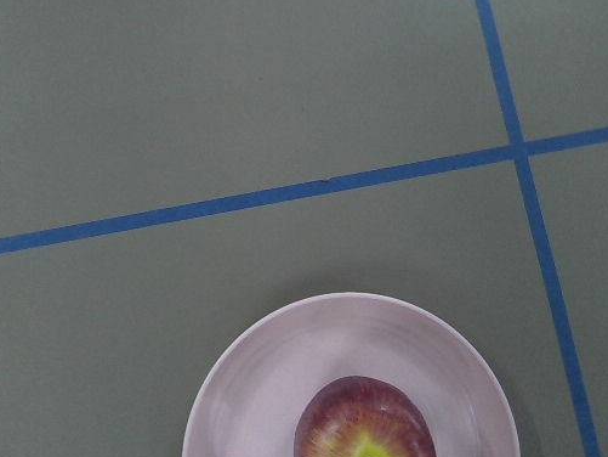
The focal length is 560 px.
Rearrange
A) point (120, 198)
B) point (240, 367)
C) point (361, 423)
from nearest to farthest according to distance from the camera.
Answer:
point (361, 423) < point (240, 367) < point (120, 198)

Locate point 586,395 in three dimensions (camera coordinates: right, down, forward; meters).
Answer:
(0.177, 0.105, 0.359)

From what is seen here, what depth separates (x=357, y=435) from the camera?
0.281 meters

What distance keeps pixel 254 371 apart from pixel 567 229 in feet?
0.723

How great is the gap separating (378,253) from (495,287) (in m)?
0.078

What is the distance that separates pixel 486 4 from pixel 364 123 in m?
0.117

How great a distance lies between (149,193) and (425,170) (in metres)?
0.179

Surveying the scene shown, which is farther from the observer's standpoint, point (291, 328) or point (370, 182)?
point (370, 182)

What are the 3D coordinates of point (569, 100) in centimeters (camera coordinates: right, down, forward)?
(17.6, -8.5, 38.0)

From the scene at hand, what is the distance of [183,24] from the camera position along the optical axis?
1.225 ft

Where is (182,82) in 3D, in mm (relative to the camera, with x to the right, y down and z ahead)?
(-80, -96, 369)

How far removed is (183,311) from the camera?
0.353m

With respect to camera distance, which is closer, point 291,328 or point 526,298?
point 291,328

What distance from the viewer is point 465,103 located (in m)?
0.377

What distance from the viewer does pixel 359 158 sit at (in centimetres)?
36.9

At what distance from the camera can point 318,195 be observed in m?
0.365

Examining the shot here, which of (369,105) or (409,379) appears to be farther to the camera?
(369,105)

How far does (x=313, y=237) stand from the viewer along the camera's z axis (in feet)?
1.189

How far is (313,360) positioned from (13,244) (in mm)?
204

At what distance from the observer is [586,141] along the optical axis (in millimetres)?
378

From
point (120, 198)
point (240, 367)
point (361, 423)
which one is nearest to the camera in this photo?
point (361, 423)

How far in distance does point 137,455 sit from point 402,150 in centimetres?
25.5

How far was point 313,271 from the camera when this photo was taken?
1.181 ft
